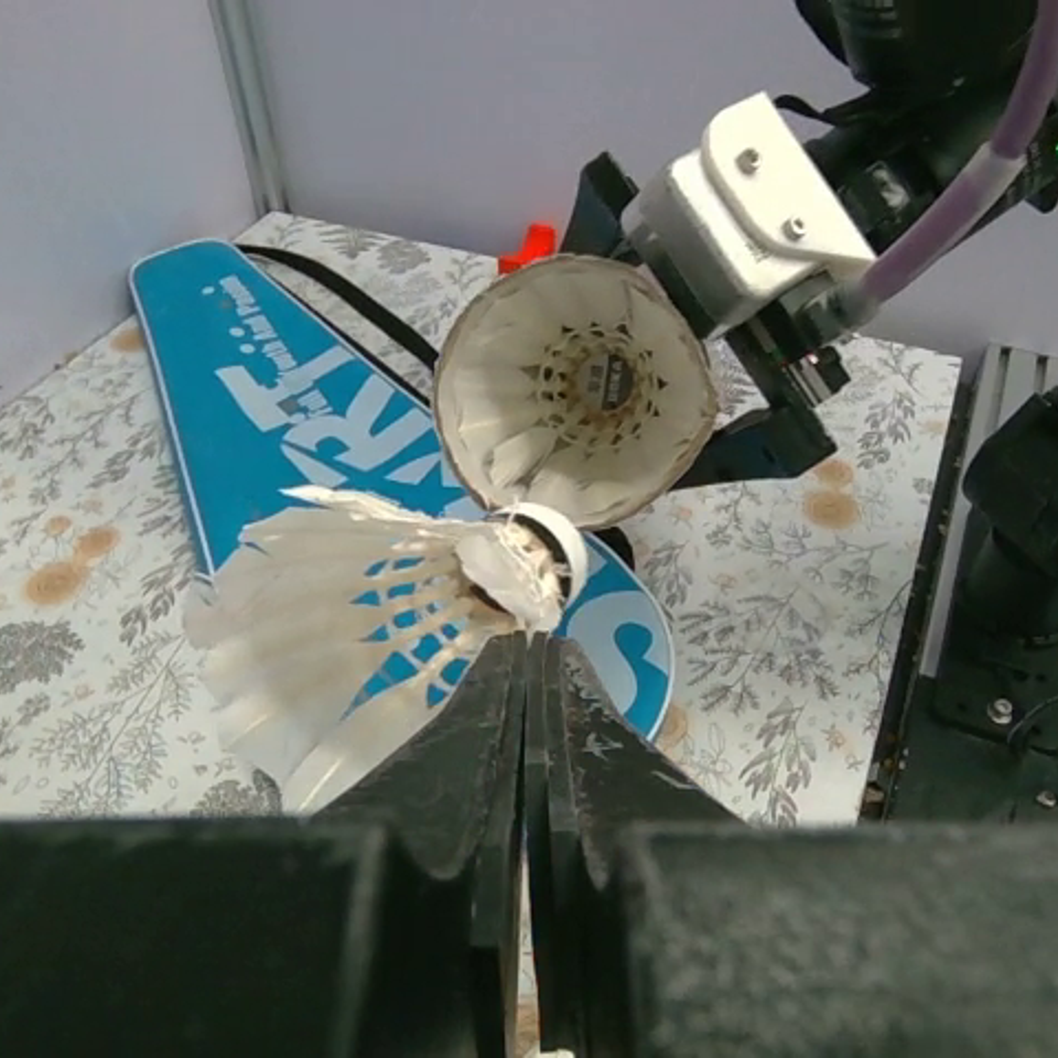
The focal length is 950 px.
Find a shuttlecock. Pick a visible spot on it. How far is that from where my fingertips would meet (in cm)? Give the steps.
Where the fingertips would meet: pixel (539, 659), depth ~ 14.9 cm
Shuttlecock: pixel (571, 386), depth ~ 24.6 cm
Ahead = object depth - fingertip depth = 24.6 - 14.9 = 9.7 cm
Right of the fingertips ~ 0.7 cm
Down from the fingertips ~ -5.8 cm
Distance = sqrt(ahead**2 + right**2 + down**2) = sqrt(9.7**2 + 0.7**2 + (-5.8)**2) = 11.3 cm
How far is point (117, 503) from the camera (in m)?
0.680
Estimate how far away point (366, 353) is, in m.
0.781
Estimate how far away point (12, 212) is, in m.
0.743
